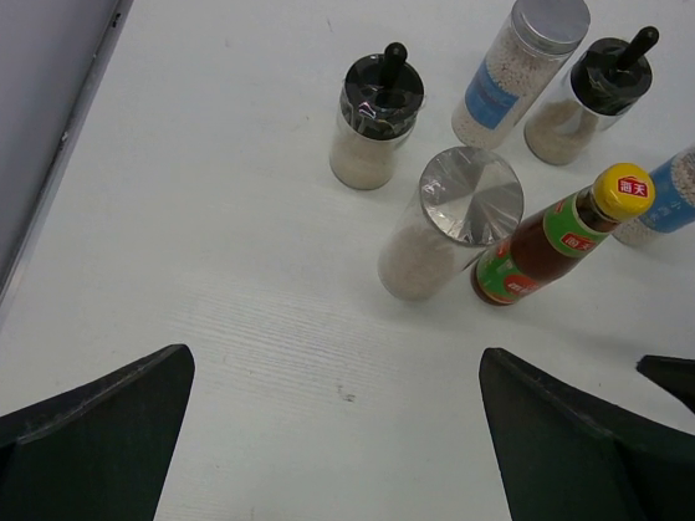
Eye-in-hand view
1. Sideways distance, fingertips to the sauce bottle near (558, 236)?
14.0 centimetres to the right.
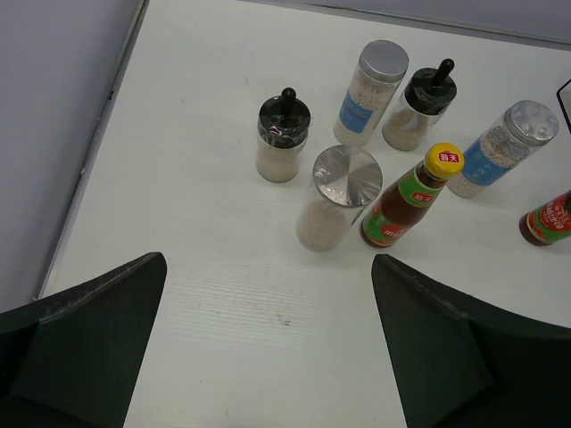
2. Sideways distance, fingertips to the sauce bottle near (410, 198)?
13.5 centimetres to the right.
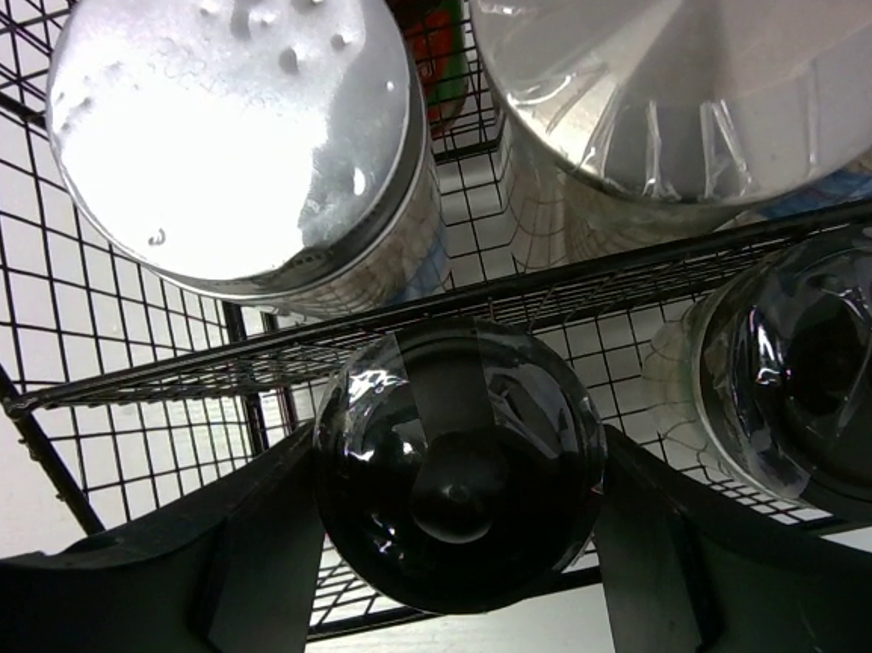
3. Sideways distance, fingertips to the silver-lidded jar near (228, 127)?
3.4 centimetres to the left.
